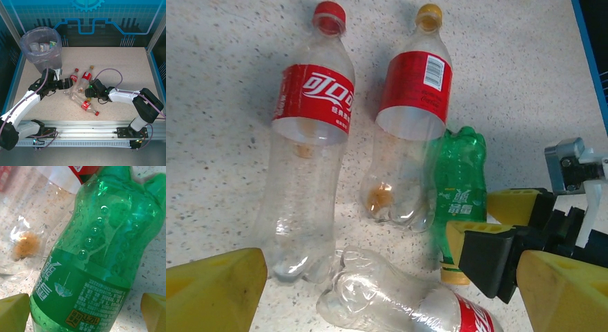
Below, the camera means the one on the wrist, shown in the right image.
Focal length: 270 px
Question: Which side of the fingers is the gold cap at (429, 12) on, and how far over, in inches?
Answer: About 1.7 in right.

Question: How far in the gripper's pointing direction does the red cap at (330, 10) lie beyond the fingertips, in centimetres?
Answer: It's 21.3 cm.

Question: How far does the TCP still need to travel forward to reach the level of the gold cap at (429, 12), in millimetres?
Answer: About 284 mm along the axis.

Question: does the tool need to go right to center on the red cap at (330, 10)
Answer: no

